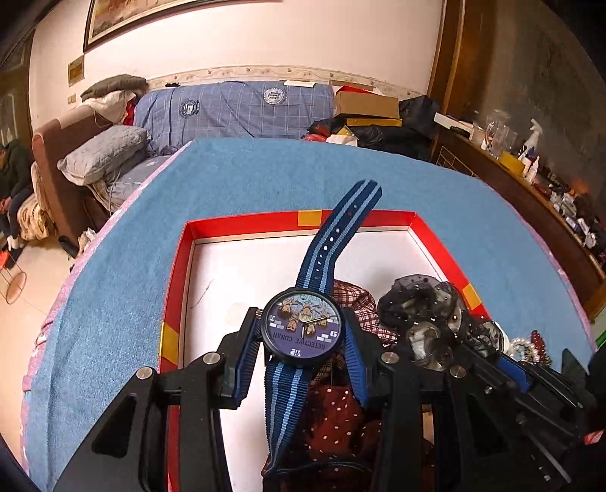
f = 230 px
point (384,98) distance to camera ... 38.5in
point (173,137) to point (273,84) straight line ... 29.5in
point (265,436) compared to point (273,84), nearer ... point (265,436)
